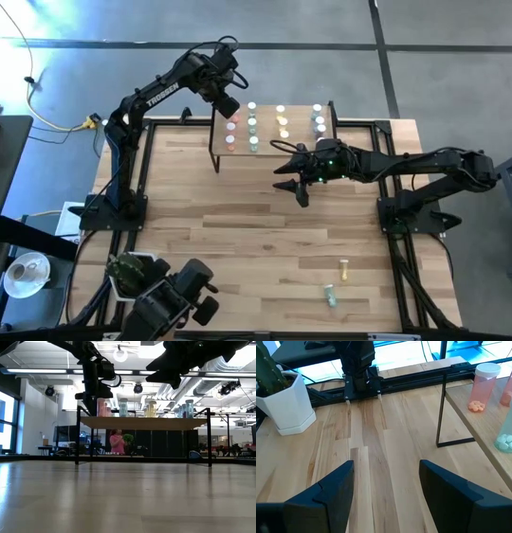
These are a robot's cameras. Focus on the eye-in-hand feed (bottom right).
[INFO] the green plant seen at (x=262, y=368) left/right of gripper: left
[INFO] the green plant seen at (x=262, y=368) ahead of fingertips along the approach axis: 33.0cm
